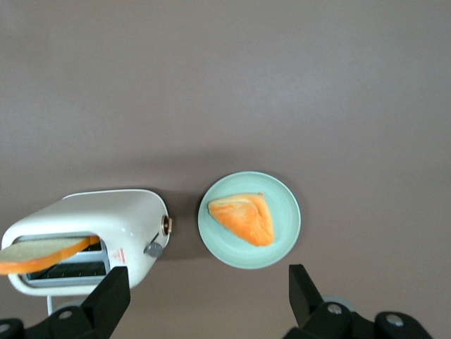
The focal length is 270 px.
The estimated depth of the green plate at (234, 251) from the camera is five hundred fifty-eight millimetres.
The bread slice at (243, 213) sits three hundred fifty-one millimetres from the gripper's fingertips.
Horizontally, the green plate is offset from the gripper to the right.
